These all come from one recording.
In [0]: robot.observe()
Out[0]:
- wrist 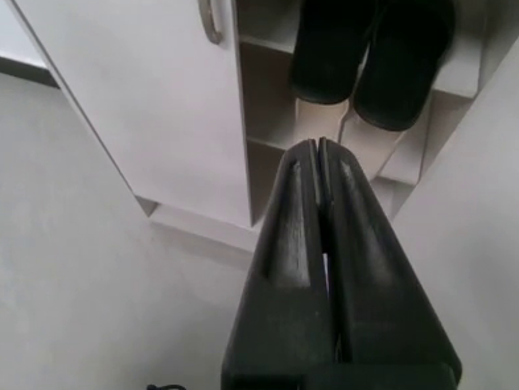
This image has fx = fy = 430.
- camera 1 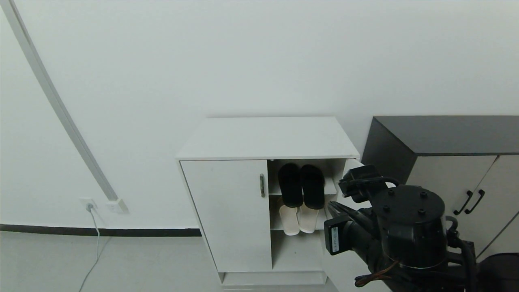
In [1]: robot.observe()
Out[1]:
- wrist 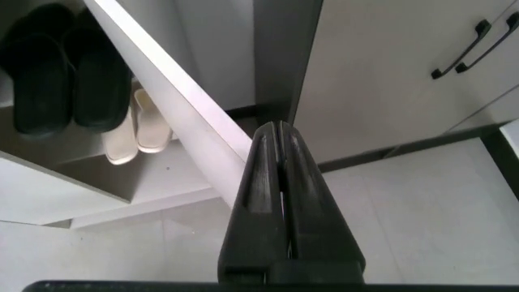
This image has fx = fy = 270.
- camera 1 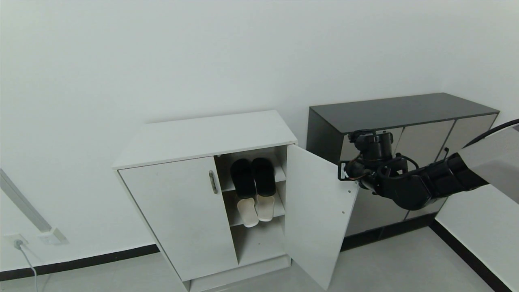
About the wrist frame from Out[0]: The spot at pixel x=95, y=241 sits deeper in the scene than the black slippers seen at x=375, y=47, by 57cm.
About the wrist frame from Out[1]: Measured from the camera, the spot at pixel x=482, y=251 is 89cm away.
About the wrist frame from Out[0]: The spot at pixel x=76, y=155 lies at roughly 114cm from the camera.
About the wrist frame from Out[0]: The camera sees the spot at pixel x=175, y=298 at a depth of 98cm.
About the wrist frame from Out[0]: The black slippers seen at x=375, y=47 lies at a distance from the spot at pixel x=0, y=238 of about 99cm.
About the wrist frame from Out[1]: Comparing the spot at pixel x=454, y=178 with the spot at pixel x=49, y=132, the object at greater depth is the spot at pixel x=454, y=178.
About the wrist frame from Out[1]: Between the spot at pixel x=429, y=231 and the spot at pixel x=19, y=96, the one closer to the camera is the spot at pixel x=19, y=96.
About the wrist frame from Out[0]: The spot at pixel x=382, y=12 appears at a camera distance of 49cm.
